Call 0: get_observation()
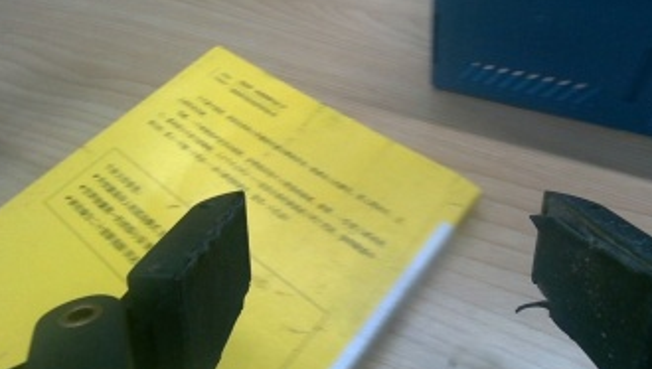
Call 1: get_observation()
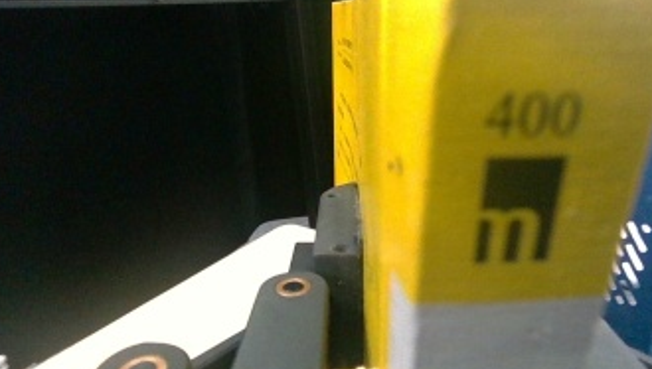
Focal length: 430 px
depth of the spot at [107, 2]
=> Around 103.8 centimeters
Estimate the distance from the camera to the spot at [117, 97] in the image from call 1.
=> Around 115.9 centimeters
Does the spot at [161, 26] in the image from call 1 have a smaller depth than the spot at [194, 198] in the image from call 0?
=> No
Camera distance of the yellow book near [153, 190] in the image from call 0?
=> Around 17.1 centimeters
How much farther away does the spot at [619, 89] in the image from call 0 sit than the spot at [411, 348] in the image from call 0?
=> Around 2.8 centimeters
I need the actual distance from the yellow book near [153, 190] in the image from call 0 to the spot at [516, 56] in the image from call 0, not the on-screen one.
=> Around 15.8 centimeters
